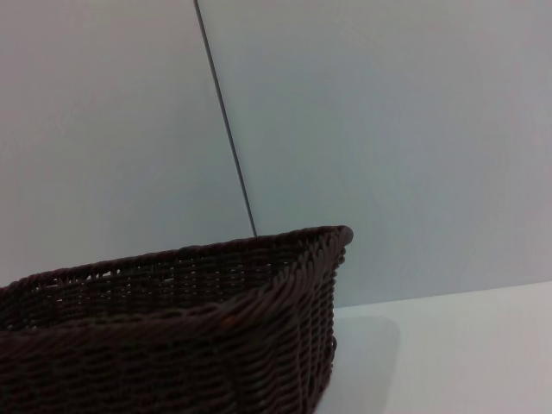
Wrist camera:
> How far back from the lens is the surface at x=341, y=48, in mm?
370 millimeters.
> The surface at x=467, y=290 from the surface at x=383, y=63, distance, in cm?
18 centimeters.
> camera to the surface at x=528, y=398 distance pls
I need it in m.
0.27 meters.
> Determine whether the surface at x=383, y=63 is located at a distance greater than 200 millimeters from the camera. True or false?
True.
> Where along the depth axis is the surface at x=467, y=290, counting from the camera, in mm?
397 millimeters.
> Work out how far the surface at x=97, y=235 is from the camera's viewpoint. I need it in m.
0.46 meters.
